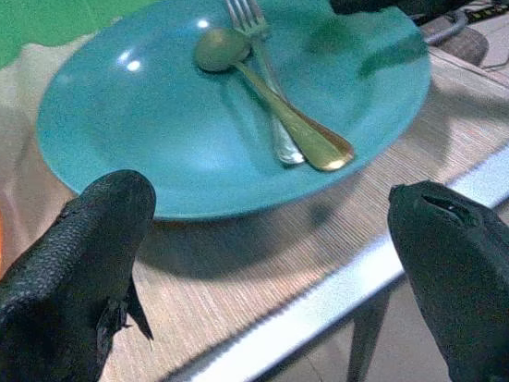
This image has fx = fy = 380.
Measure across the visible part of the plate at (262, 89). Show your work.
Actual size ≈ 20.6 cm
Edge pixels: (41, 150), (425, 46)
Size in the image = √((425 − 41)² + (150 − 46)²) = 398 px
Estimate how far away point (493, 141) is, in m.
0.19
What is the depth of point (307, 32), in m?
0.26
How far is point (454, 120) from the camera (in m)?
0.21
